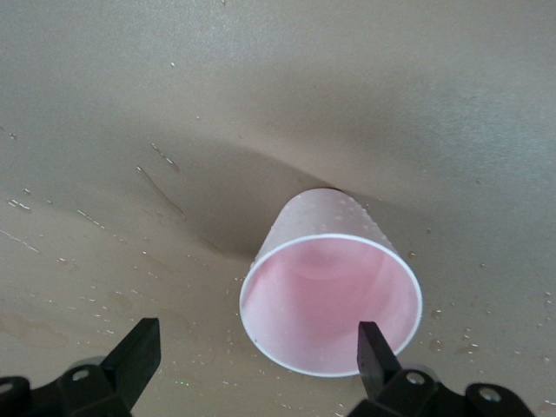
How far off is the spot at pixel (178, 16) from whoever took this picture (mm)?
around 174 millimeters
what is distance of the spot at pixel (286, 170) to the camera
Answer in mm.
around 205 millimeters
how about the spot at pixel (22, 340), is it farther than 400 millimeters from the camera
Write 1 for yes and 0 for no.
0
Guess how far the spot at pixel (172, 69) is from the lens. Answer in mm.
around 185 millimeters
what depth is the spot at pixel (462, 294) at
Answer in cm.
around 23.5 centimeters
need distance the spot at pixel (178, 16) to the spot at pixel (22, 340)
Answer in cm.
around 28.4 centimeters
